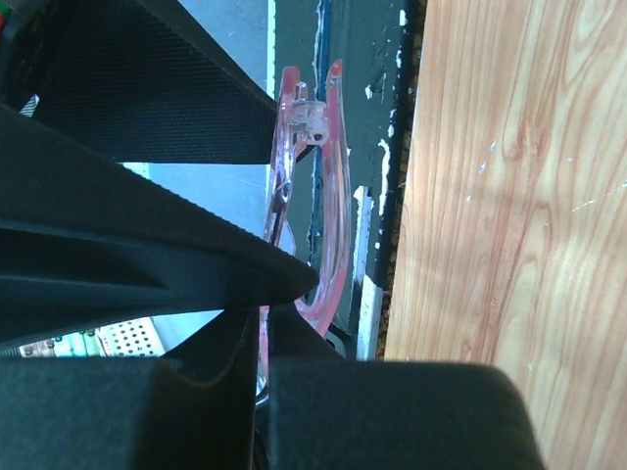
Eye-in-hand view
Could you work out the distance between the surface at [496, 318] and the surface at [516, 269]? Measure in mm. Answer in a sentence.
The straight-line distance between the surface at [496, 318] and the surface at [516, 269] is 29 mm.
Could you work out the distance between the surface at [430, 276] and the surface at [168, 22]? Measure in mm. Answer in a sentence.
The straight-line distance between the surface at [430, 276] and the surface at [168, 22] is 185 mm.
Could you work out the distance between the surface at [75, 45] and the surface at [532, 172]? Measure in mm. Answer in a sentence.
The straight-line distance between the surface at [75, 45] and the surface at [532, 172] is 179 mm.
What is the distance between the camera and the surface at [516, 269]? Measure in mm. Answer in a sentence.
The depth of the surface at [516, 269] is 201 mm.
Depth estimate for the surface at [54, 329], please. Measure in mm. Answer in a sentence.
Relative to the camera, the surface at [54, 329] sits at a depth of 97 mm.
Distance from camera to the surface at [532, 172]: does it exceed 80 mm?
Yes
